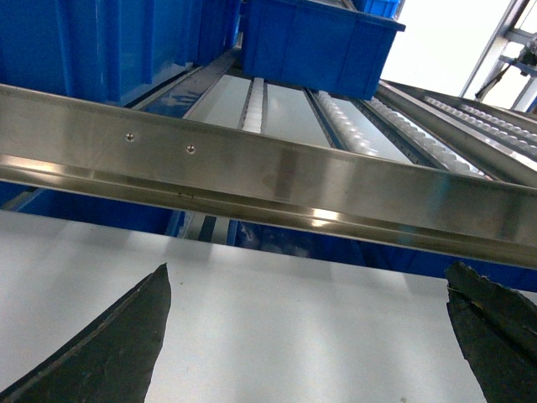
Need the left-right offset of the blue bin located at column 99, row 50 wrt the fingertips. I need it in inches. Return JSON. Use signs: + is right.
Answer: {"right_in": -6.4}
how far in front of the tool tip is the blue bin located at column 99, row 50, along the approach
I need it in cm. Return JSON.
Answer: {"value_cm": 25.2}
